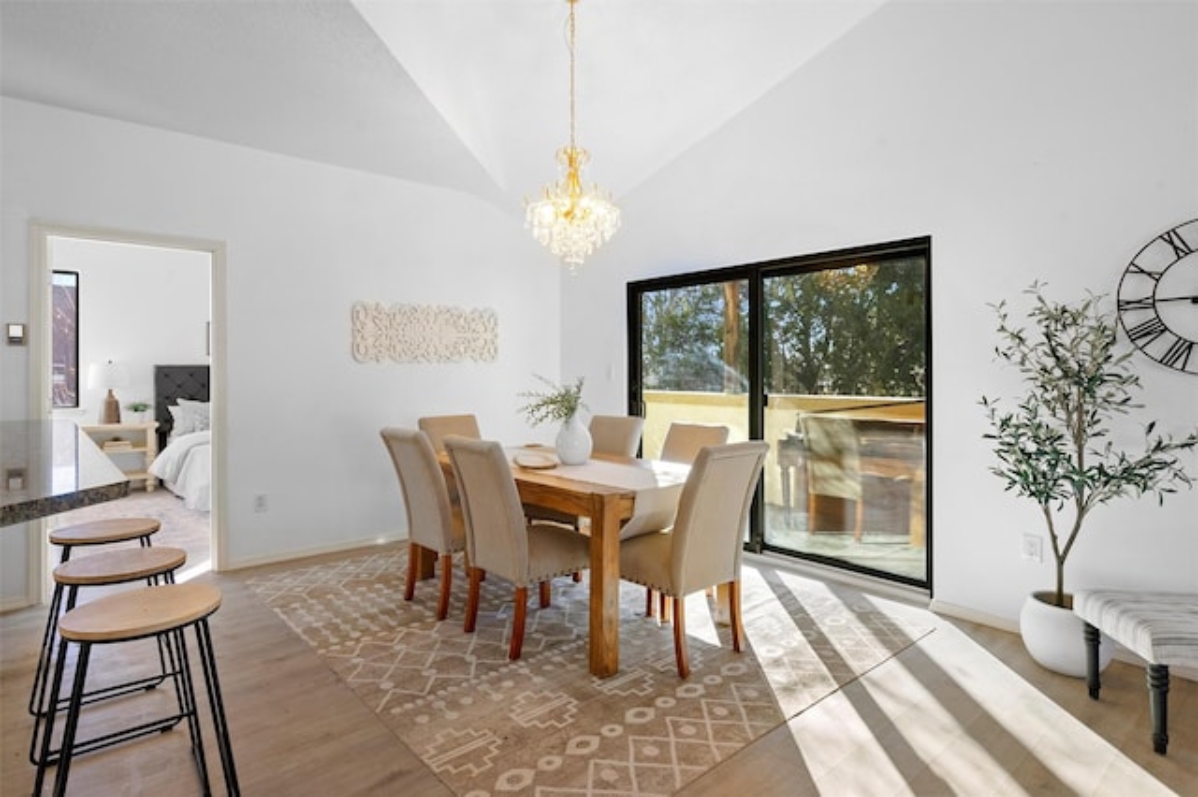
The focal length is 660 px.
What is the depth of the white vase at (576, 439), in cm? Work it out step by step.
Endpoints: (577, 413), (577, 465)
Actual size ≈ 27.8 cm
Size in pixels = 465 - 413 = 52 px
Depth = focal length × actual size / size in pixels = 660 × 27.8 / 52 = 352.8 cm
